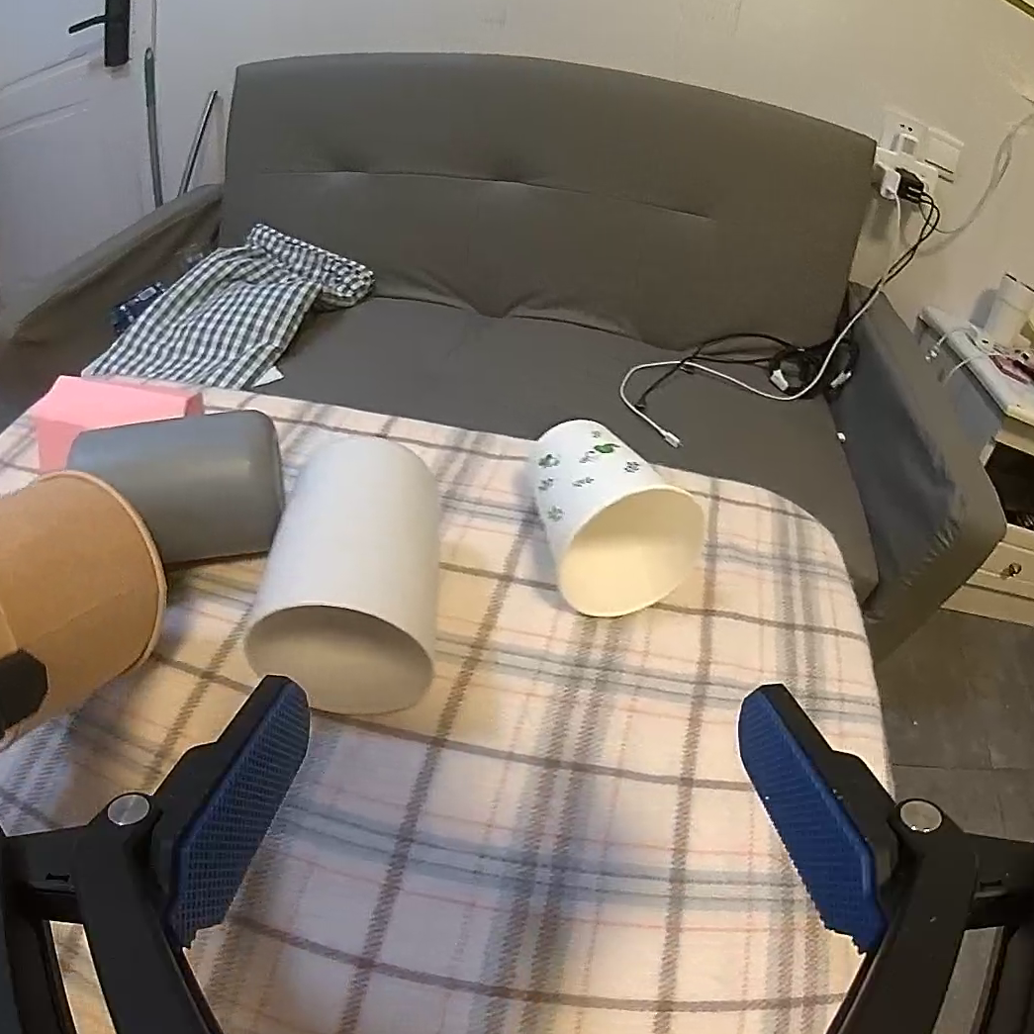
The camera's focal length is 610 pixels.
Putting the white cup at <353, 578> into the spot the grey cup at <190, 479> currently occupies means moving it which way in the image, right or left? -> left
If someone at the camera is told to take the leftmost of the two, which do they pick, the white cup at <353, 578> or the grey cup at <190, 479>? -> the grey cup
